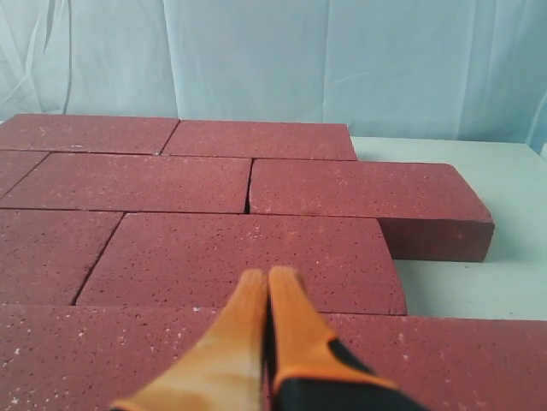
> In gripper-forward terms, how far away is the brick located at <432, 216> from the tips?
Approx. 265 millimeters.
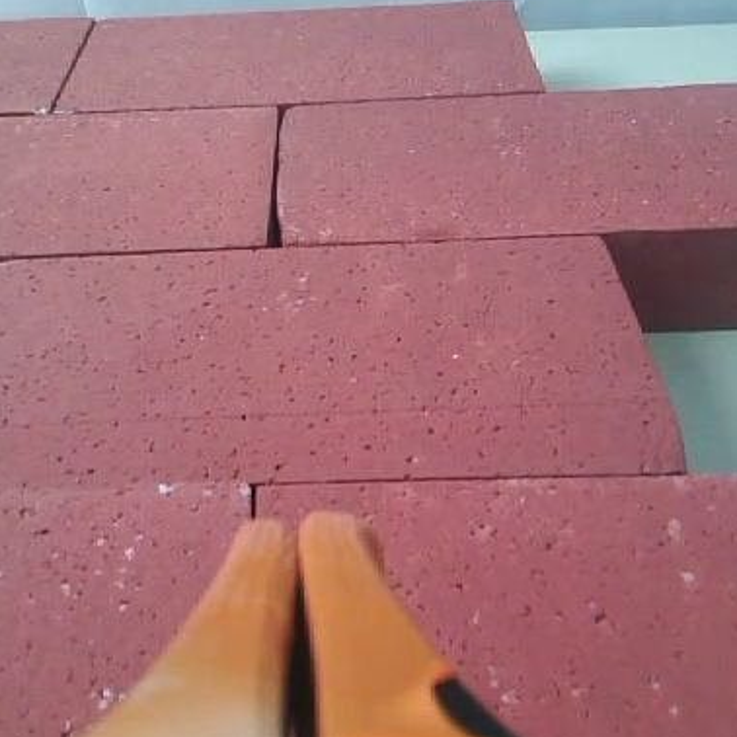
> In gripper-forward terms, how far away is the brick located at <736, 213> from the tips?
Approx. 256 millimeters.
